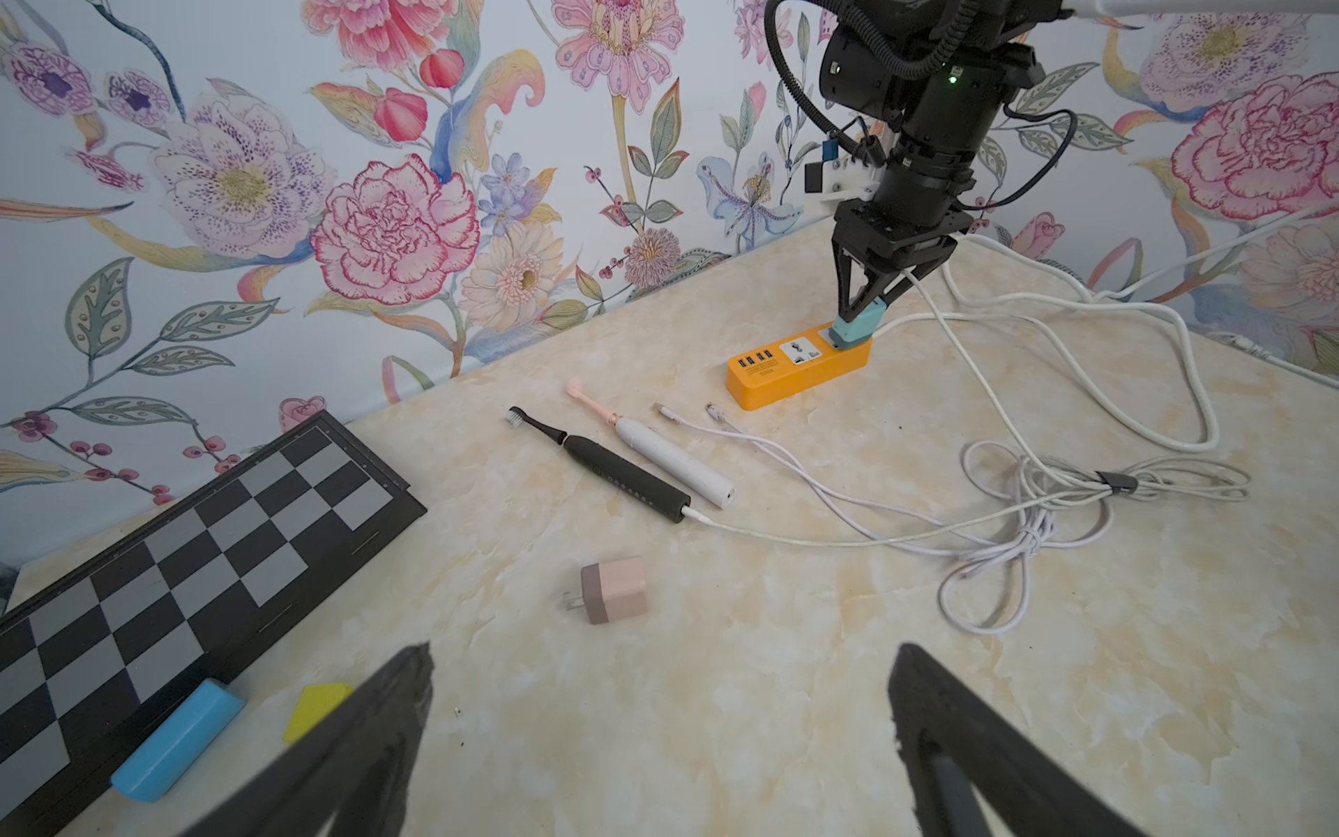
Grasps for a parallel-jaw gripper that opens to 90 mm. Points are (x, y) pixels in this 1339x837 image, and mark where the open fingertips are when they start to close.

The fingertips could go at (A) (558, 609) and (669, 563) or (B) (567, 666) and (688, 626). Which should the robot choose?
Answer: A

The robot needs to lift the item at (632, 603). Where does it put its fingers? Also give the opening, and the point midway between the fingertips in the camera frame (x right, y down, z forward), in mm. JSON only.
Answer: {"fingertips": [[571, 612], [660, 578]], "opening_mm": 70, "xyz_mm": [-35, 131, 352]}

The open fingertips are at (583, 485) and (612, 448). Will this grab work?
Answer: Yes

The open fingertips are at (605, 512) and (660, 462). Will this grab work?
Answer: No

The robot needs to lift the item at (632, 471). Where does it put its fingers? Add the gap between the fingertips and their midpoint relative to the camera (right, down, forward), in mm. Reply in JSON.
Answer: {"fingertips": [[584, 490], [625, 451]], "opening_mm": 54, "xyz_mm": [-54, 54, 440]}

